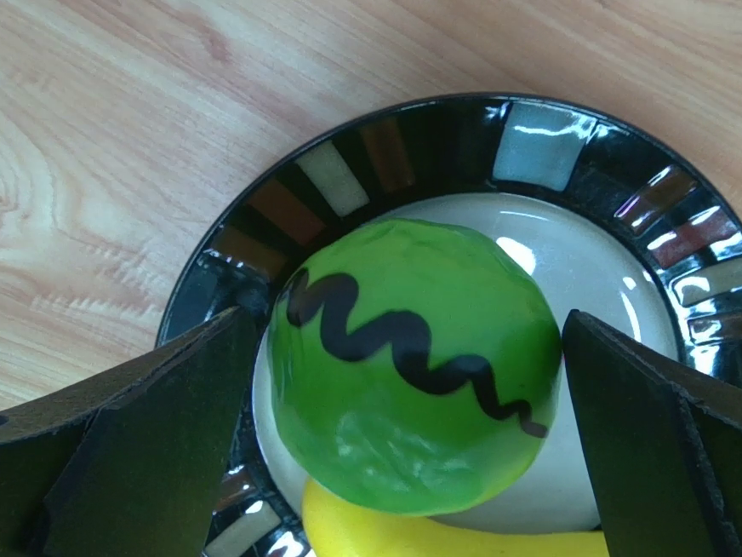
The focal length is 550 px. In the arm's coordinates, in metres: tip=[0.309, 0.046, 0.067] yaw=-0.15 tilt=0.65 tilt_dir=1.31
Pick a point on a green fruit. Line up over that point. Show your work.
Green fruit: at (414, 365)
Spot straight below the gripper: (407, 326)
Error right in the picture ≈ -0.001 m
Error up in the picture ≈ 0.004 m
Picture right, in the arm's axes = (cos(yaw), sin(yaw)) = (cos(-0.15), sin(-0.15)) = (0.989, -0.149)
Picture up, in the arm's axes = (-sin(yaw), cos(yaw)) = (0.149, 0.989)
Move = error right * picture right + error up * picture up = -0.001 * (0.989, -0.149) + 0.004 * (0.149, 0.989) = (0.000, 0.004) m
New position = tip + move = (0.309, 0.046) + (0.000, 0.004) = (0.309, 0.050) m
Distance to move = sqrt(0.000^2 + 0.004^2) = 0.004 m
Already lined up (within 0.02 m)? 0.004 < 0.02, so yes
